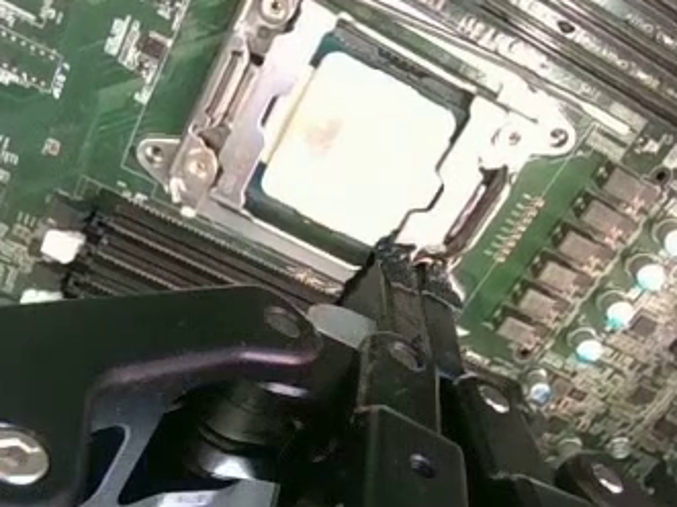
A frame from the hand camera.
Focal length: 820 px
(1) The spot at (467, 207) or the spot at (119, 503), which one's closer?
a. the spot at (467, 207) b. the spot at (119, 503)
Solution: b
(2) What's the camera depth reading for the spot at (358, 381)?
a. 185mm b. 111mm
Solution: b
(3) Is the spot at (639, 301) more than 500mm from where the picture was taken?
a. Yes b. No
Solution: b
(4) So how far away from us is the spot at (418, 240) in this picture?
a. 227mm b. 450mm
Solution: a
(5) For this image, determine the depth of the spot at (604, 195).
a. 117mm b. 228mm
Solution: b
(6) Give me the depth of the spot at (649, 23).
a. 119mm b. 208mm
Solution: b
